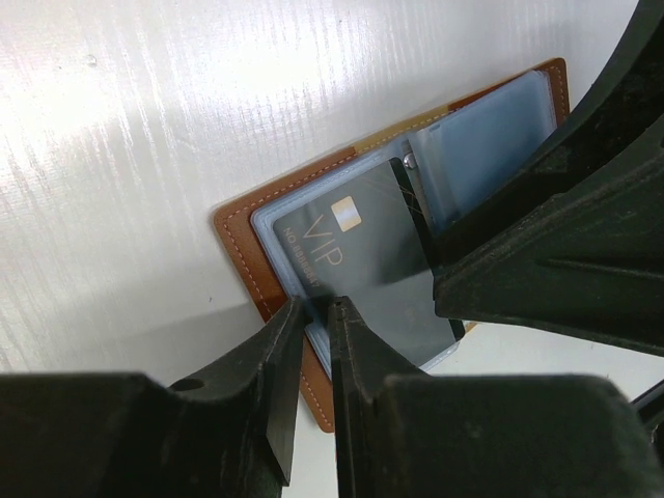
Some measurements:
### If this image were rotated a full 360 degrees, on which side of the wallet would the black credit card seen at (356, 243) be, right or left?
Left.

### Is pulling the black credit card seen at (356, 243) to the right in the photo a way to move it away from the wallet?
No.

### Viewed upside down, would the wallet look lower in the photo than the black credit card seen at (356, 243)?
Yes.

